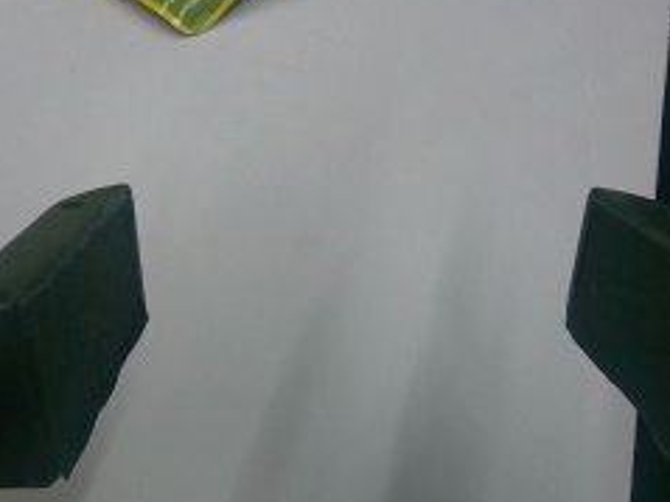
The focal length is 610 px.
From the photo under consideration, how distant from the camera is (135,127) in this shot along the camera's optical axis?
0.559ft

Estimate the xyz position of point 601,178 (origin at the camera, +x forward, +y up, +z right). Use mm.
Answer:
(165, 20, 71)

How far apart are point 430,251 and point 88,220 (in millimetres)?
88

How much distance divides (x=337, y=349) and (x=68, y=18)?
0.144 m

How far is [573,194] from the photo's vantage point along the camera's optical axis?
0.531 ft

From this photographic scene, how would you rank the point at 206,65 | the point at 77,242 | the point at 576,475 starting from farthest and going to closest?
the point at 206,65 → the point at 576,475 → the point at 77,242

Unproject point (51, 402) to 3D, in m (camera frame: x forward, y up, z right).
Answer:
(0.071, -0.018, -0.034)

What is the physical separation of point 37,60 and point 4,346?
0.147m

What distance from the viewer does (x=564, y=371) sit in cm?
13.6

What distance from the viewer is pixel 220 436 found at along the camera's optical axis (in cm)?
12.7

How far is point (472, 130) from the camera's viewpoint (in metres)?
0.173

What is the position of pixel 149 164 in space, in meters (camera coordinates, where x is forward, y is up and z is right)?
(0.164, 0.024, -0.051)

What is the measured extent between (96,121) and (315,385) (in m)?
0.100

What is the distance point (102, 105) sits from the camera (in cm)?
17.5

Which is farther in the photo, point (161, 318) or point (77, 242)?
point (161, 318)

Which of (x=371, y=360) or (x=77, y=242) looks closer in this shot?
(x=77, y=242)

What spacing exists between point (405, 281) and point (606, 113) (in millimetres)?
83

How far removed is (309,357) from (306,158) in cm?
5.8

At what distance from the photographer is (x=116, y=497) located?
12.0 centimetres

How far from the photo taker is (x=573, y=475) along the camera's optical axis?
0.125 meters

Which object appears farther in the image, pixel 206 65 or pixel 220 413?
pixel 206 65

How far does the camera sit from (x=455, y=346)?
0.139 meters

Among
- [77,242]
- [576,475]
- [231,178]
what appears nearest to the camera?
[77,242]
